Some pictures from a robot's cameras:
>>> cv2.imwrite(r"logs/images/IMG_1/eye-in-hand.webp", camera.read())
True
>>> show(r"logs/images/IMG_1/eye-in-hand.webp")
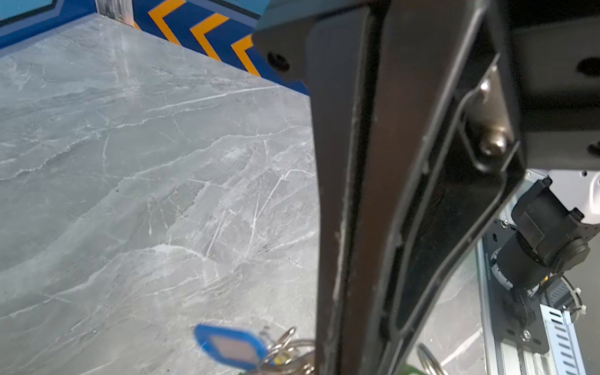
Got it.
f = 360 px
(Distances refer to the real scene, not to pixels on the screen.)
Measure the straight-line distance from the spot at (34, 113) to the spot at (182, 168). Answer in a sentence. The vector from the spot at (34, 113) to the spot at (182, 168) has a length of 186 millimeters.
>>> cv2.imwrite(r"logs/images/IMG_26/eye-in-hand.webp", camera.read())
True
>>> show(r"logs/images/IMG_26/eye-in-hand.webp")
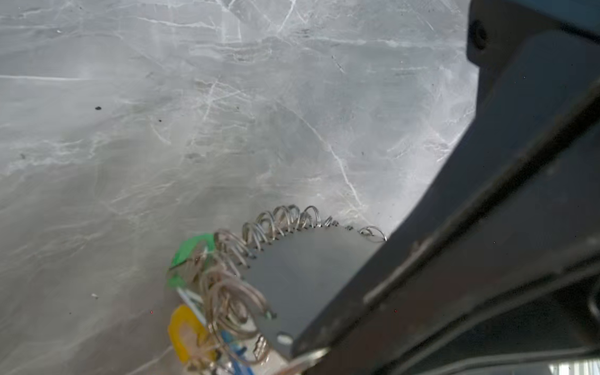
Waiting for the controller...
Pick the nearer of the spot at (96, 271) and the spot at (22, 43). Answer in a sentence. Looking at the spot at (96, 271) and the spot at (22, 43), the camera sits closer to the spot at (96, 271).
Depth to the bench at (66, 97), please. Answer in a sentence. The camera sees the bench at (66, 97) at a depth of 221 millimeters.
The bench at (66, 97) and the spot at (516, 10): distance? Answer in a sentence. The direct distance between the bench at (66, 97) and the spot at (516, 10) works out to 226 millimeters.
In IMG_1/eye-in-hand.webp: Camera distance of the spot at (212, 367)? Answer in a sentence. The camera sees the spot at (212, 367) at a depth of 331 millimeters.
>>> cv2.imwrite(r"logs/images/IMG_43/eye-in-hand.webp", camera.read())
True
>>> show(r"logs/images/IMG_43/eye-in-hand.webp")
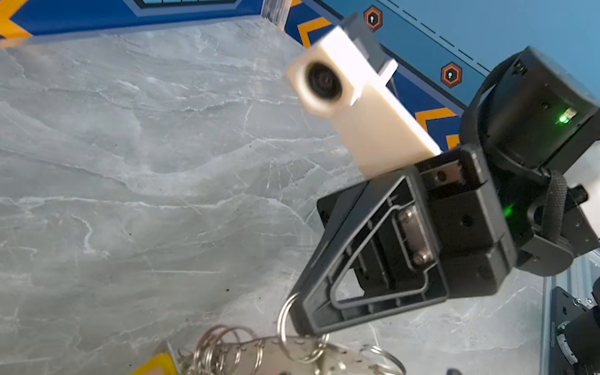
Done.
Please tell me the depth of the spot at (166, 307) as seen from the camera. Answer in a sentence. In this image, the depth of the spot at (166, 307) is roughly 323 millimeters.
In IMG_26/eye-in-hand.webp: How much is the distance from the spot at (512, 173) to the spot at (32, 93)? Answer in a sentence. The distance from the spot at (512, 173) to the spot at (32, 93) is 238 millimeters.
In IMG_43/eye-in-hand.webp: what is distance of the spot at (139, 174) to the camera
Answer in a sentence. Measured from the camera, the spot at (139, 174) is 407 millimeters away.
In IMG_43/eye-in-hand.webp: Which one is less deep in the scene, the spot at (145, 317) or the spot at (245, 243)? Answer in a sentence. Depth-wise, of the spot at (145, 317) and the spot at (245, 243), the nearer is the spot at (145, 317).
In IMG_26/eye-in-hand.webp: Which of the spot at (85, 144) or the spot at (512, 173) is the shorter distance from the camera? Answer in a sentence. Checking the spot at (85, 144) against the spot at (512, 173), the one with less depth is the spot at (512, 173).
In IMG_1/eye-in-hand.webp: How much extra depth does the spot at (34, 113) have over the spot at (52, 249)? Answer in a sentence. The depth of the spot at (34, 113) minus the depth of the spot at (52, 249) comes out to 121 millimeters.
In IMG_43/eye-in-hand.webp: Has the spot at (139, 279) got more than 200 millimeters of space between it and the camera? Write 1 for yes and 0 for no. 1
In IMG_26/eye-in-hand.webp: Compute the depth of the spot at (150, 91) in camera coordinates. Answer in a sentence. The camera's distance to the spot at (150, 91) comes out to 238 millimeters.
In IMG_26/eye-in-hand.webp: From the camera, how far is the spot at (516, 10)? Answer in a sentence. The spot at (516, 10) is at a depth of 75 millimeters.
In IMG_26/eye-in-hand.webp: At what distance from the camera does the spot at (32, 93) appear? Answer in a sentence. The distance between the lens and the spot at (32, 93) is 215 millimeters.
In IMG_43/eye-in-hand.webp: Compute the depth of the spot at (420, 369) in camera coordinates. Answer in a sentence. The camera's distance to the spot at (420, 369) comes out to 342 millimeters.
